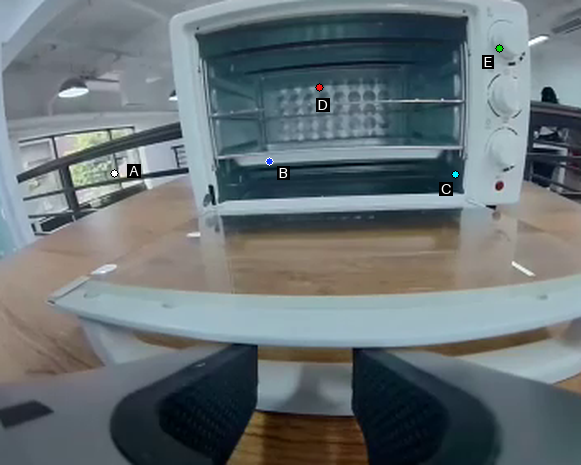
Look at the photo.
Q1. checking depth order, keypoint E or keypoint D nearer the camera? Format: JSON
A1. {"estimate": "keypoint E"}

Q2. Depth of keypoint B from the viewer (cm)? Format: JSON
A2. {"estimate_cm": 30}

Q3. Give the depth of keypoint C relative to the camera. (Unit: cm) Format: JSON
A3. {"estimate_cm": 27}

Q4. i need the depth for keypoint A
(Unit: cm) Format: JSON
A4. {"estimate_cm": 500}

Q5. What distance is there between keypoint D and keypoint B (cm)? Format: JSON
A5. {"estimate_cm": 26}

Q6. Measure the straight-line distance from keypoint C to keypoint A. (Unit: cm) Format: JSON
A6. {"estimate_cm": 649}

